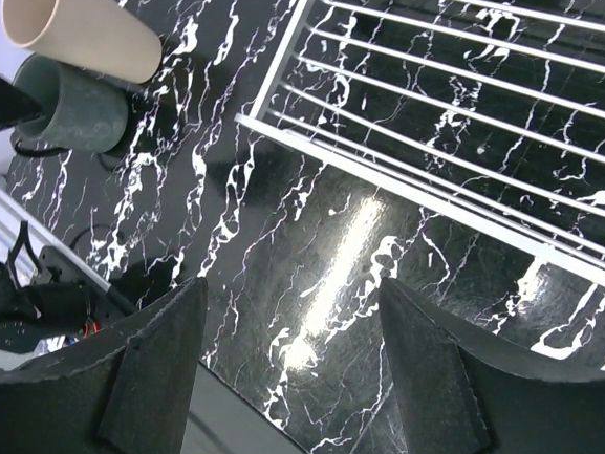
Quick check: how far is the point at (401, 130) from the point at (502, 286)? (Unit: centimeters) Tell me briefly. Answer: Estimated: 14.2 centimeters.
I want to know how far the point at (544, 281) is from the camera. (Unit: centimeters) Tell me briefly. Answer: Roughly 28.3 centimeters.
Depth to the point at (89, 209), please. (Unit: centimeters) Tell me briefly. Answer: Roughly 49.9 centimeters from the viewpoint.
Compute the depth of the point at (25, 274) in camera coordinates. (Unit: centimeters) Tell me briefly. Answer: Approximately 54.7 centimeters.
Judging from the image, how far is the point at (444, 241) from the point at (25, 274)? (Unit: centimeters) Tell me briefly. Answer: Approximately 54.1 centimeters.
